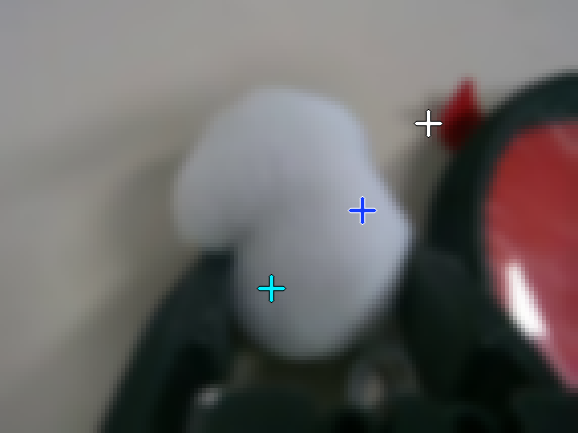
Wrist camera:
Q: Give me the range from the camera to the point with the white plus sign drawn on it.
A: 148 millimeters
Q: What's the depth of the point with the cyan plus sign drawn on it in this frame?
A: 76 millimeters
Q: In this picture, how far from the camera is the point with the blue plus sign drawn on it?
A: 79 millimeters
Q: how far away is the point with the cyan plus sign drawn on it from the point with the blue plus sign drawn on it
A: 26 millimeters
